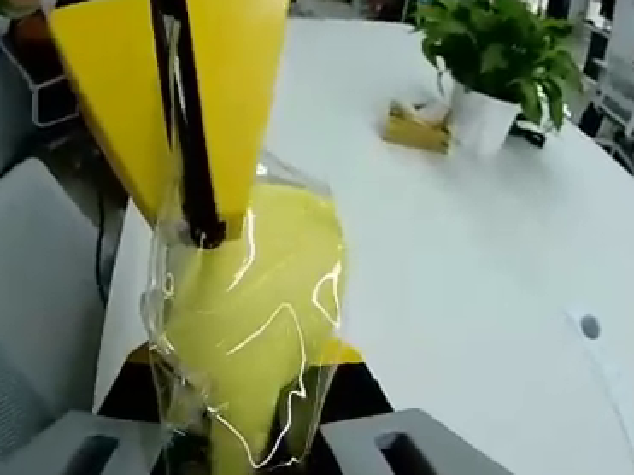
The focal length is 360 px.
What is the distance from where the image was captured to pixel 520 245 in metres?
0.501

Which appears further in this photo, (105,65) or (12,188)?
(12,188)

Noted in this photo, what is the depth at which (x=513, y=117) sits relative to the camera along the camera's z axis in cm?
62.9

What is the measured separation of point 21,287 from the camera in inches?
10.07

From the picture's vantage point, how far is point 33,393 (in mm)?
235

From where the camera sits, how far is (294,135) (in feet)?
2.172

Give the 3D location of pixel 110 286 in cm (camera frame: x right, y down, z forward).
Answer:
(-24.2, 6.8, 38.0)

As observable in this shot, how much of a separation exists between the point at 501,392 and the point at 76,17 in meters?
0.443

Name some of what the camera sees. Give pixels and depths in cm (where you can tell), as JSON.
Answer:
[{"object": "white table", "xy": [498, 263], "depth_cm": 47.1}, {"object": "wrapped yellow silicone block", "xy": [250, 339]}, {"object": "potted plant", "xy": [493, 74], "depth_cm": 54.7}]

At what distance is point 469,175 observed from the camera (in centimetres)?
62.4

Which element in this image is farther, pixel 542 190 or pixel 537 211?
pixel 542 190

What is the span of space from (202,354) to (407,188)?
54.7 cm

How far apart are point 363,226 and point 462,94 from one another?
0.348 metres

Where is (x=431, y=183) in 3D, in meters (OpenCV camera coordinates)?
(0.198, -0.084, 0.593)

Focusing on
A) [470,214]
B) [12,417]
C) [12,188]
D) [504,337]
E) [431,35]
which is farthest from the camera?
[431,35]

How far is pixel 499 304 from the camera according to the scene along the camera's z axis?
0.421 m

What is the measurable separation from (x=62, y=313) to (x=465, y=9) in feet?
2.484

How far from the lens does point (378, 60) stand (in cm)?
107.5
